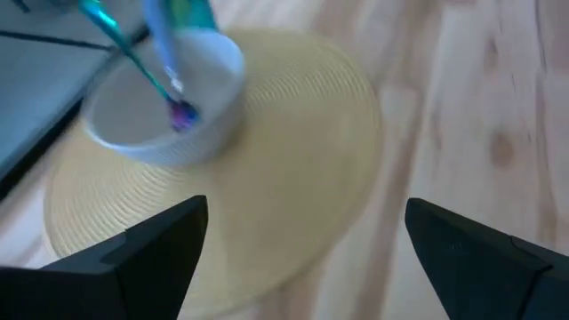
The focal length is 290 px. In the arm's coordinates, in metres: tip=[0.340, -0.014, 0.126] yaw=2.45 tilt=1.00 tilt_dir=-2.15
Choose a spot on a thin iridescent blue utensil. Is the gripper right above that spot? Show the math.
Thin iridescent blue utensil: at (184, 114)
Where the gripper would land: (332, 294)
Offset right in the picture ≈ -0.140 m
Offset up in the picture ≈ 0.178 m
Picture right, in the arm's axes = (cos(yaw), sin(yaw)) = (cos(2.45), sin(2.45)) = (-0.770, 0.638)
Picture up, in the arm's axes = (-sin(yaw), cos(yaw)) = (-0.638, -0.770)
Move = offset right · picture right + offset up · picture up = -0.140 · (-0.770, 0.638) + 0.178 · (-0.638, -0.770) = (-0.006, -0.226) m
Target = tip + move = (0.340, -0.014) + (-0.006, -0.226) = (0.334, -0.240) m
Length of the move = √((-0.006)² + (-0.226)²) = 0.226 m
Lined up (within 0.02 m)? 0.226 ≥ 0.02, so no
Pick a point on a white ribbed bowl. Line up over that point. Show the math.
White ribbed bowl: at (127, 116)
Where the gripper would land: (332, 294)
Offset right in the picture ≈ -0.192 m
Offset up in the picture ≈ 0.166 m
Picture right, in the arm's axes = (cos(yaw), sin(yaw)) = (cos(2.45), sin(2.45)) = (-0.770, 0.638)
Picture up, in the arm's axes = (-sin(yaw), cos(yaw)) = (-0.638, -0.770)
Move = offset right · picture right + offset up · picture up = -0.192 · (-0.770, 0.638) + 0.166 · (-0.638, -0.770) = (0.042, -0.250) m
Target = tip + move = (0.340, -0.014) + (0.042, -0.250) = (0.382, -0.264) m
Length of the move = √(0.042² + (-0.250)²) = 0.254 m
Lined up to begin with (within 0.02 m)? 0.254 ≥ 0.02, so no
